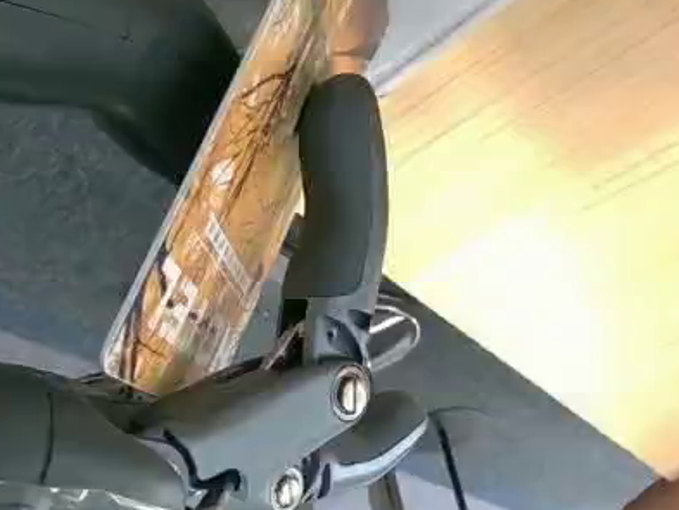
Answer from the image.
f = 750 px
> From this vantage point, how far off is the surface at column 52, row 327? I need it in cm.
156.0 cm
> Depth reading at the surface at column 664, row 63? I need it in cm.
22.0 cm
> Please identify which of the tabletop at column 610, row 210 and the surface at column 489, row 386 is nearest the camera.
The tabletop at column 610, row 210
